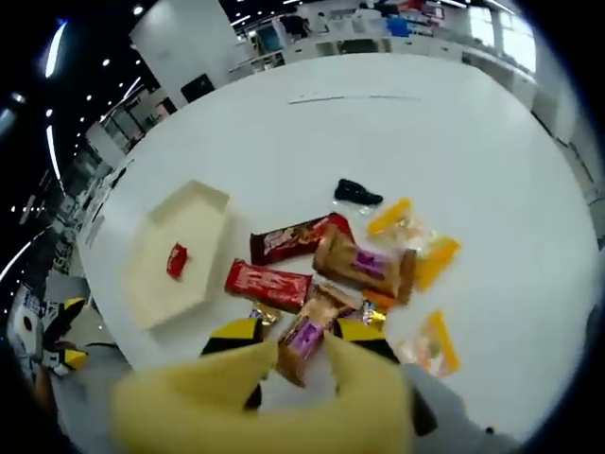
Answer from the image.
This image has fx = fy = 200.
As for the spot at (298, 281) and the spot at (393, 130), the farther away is the spot at (393, 130).
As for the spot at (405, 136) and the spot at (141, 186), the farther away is the spot at (141, 186).
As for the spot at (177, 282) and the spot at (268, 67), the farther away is the spot at (268, 67).
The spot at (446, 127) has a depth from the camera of 212mm.
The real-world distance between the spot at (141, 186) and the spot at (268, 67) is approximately 2922mm.
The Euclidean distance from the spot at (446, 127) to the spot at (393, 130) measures 98mm.
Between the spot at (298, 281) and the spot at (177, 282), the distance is 160mm.
